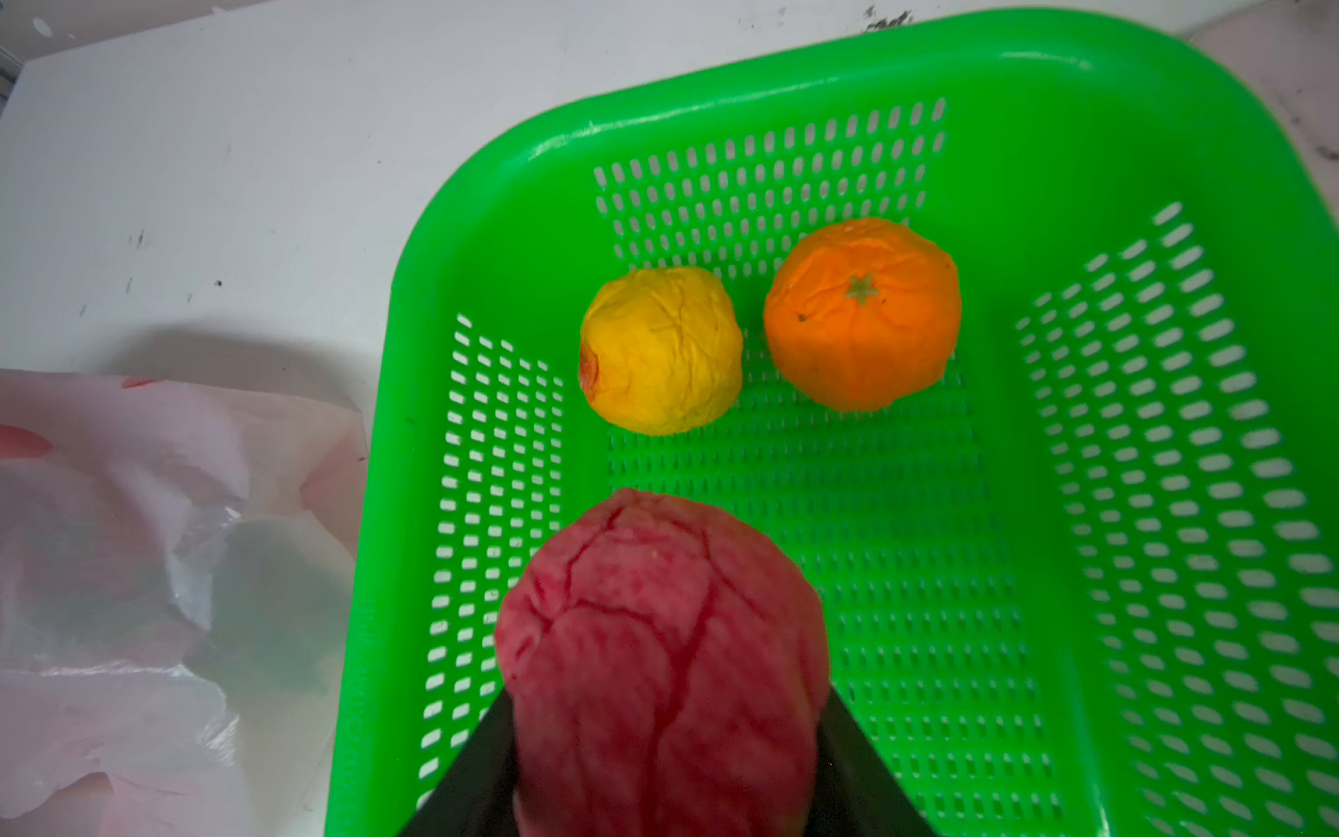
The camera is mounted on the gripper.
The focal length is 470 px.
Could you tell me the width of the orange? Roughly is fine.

~7 cm

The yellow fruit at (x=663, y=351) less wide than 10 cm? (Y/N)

Y

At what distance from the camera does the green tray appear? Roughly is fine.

~16 cm

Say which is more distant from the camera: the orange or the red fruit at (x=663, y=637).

The orange

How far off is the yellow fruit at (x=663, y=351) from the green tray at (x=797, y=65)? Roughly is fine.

~10 cm

